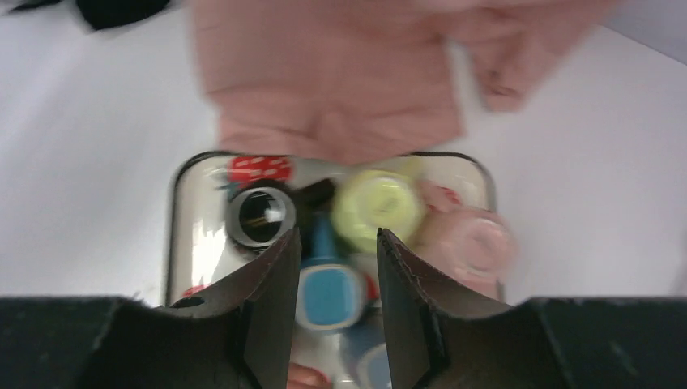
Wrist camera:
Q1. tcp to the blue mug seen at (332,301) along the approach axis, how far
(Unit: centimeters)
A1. 2.7 centimeters or so.

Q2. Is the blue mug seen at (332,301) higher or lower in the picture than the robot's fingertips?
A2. In the picture, the blue mug seen at (332,301) appears lower than the robot's fingertips.

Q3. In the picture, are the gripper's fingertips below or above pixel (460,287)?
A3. In the picture, the gripper's fingertips are above pixel (460,287).

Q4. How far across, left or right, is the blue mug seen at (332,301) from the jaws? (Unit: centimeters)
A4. Maybe 0.6 centimeters to the left.

